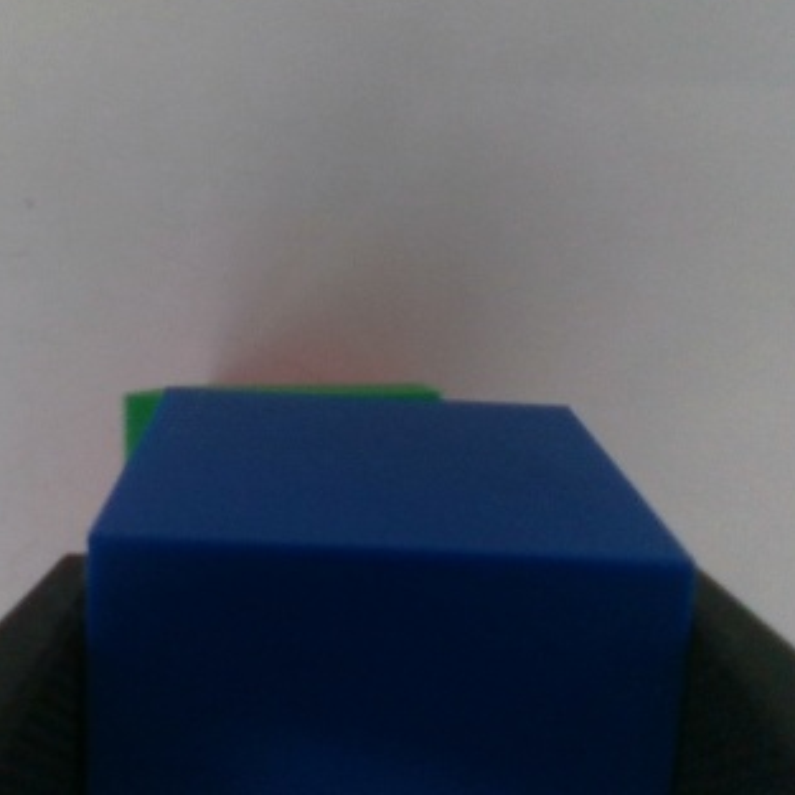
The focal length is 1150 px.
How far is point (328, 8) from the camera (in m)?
0.27
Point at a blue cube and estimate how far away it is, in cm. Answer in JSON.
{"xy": [389, 570], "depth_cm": 11.4}
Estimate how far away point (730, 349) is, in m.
0.28
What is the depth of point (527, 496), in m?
0.13
